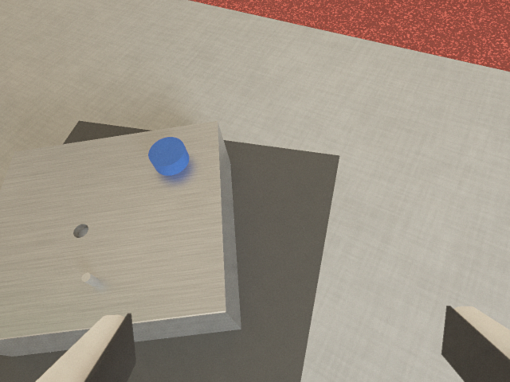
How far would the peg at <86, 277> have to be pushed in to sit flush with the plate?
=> 0.9 centimeters.
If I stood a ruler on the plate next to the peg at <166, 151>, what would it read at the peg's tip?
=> 1.0 centimeters.
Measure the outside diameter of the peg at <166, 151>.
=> 2.4 centimeters.
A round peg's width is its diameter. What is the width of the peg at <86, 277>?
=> 0.5 centimeters.
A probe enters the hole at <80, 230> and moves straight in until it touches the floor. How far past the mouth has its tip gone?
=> 0.5 centimeters.
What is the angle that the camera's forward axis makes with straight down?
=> 32 degrees.
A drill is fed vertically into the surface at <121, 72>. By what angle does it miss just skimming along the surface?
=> 90 degrees.
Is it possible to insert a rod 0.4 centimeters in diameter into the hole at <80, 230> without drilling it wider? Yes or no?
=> Yes.
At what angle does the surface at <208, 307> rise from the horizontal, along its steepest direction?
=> 0 degrees.
